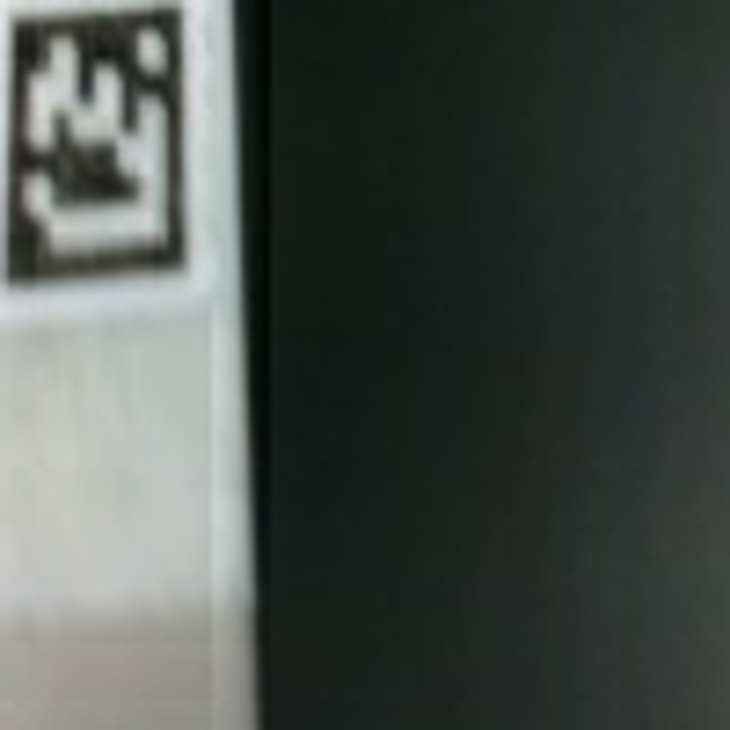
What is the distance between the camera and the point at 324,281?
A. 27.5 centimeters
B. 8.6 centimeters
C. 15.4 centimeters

C

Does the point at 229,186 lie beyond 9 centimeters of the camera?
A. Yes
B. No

A

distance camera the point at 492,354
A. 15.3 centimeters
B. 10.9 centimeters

A

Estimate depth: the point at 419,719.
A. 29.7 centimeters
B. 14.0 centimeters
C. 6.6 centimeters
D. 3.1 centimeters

B

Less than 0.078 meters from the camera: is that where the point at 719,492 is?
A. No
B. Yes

A

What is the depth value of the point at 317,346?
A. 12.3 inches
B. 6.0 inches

B

